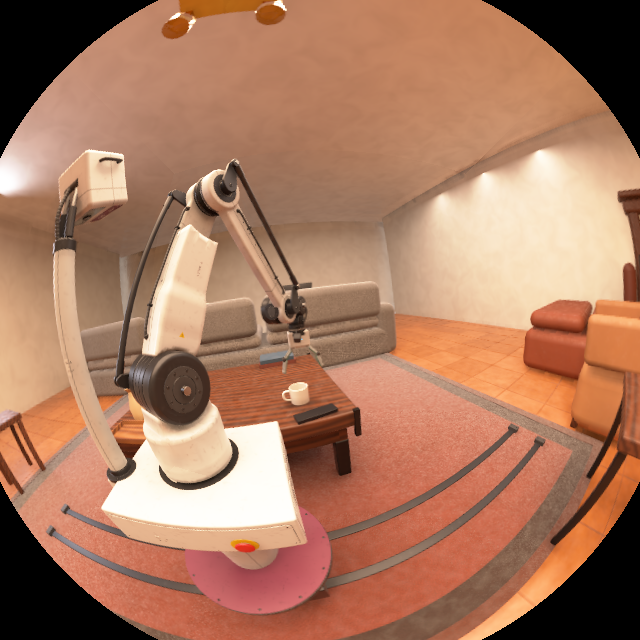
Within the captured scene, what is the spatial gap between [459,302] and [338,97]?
14.706 feet

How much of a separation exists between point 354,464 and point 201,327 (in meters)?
1.07

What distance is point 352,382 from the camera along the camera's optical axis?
2097mm

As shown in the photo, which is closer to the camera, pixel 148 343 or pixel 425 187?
pixel 148 343

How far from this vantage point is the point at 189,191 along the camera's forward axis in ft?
1.29

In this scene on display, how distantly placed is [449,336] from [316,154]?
12.276 feet

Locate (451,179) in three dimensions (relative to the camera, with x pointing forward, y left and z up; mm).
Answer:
(3413, -2881, 3078)

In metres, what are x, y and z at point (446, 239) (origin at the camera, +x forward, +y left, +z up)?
(4.140, -2.905, 1.848)

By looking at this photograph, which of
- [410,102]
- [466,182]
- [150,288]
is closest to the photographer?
[410,102]

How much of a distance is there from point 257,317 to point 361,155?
5.02m

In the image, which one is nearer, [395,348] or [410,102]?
[410,102]

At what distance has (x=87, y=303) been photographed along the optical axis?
307.9 centimetres

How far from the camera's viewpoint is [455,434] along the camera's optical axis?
1011mm

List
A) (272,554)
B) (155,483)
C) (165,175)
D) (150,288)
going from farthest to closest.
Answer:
(150,288) > (165,175) > (272,554) > (155,483)

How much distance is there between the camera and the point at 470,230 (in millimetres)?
3412

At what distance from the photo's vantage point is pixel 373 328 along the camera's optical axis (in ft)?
9.33

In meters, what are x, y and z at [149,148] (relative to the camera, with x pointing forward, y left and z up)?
(1.530, 2.223, 2.236)

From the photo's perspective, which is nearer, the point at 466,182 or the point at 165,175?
the point at 165,175

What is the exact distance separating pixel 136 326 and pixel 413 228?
249.11 inches

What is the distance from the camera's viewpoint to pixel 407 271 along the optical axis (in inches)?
230.96

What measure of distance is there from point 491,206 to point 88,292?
9.10 metres

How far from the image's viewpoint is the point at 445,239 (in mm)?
4170

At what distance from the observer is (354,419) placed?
83.6 centimetres
